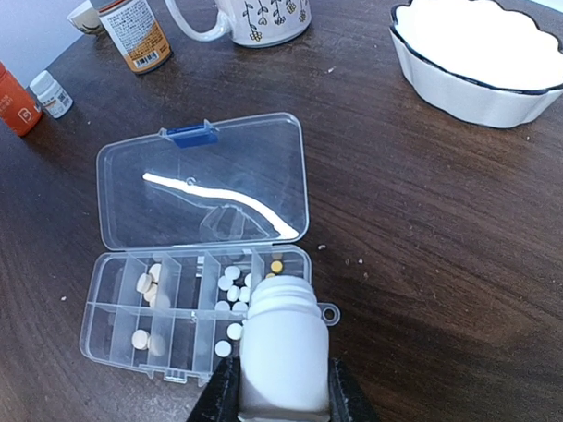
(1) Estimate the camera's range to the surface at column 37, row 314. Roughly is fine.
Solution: I'd say 7 in.
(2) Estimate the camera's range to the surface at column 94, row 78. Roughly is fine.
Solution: I'd say 13 in.
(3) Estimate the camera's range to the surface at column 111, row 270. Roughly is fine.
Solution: I'd say 7 in.
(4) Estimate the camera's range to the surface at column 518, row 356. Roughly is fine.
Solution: I'd say 4 in.
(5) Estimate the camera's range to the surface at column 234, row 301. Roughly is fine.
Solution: I'd say 6 in.
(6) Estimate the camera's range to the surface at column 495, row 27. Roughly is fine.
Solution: I'd say 7 in.
